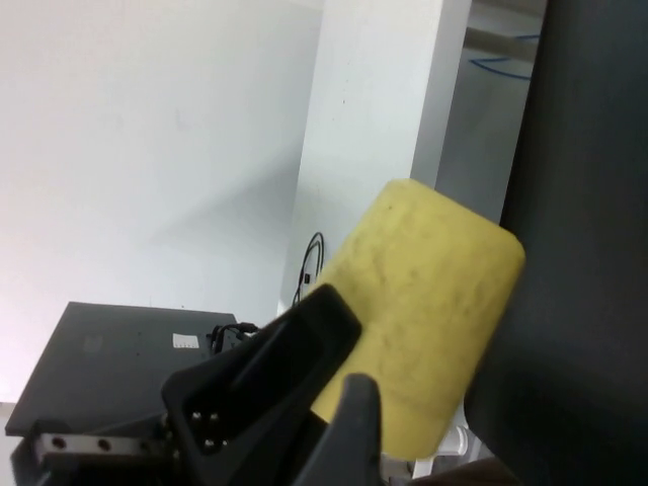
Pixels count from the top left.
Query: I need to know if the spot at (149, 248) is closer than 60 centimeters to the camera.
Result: No.
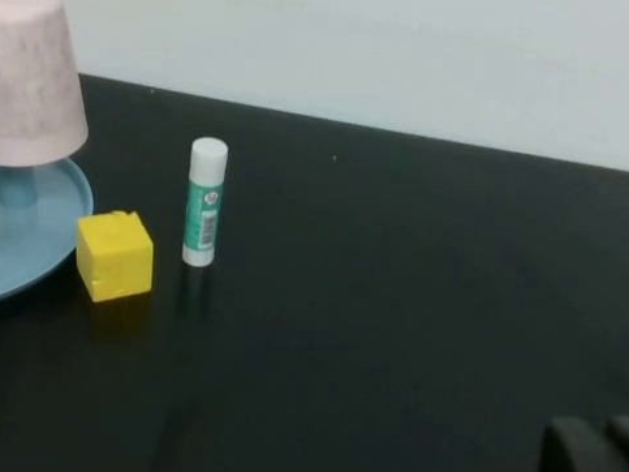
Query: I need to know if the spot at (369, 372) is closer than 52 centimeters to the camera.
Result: Yes.
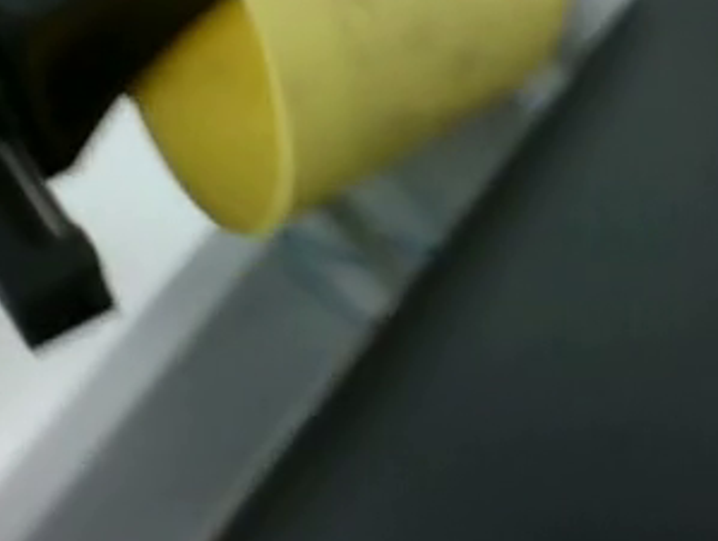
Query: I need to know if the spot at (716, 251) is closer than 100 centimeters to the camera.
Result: Yes.
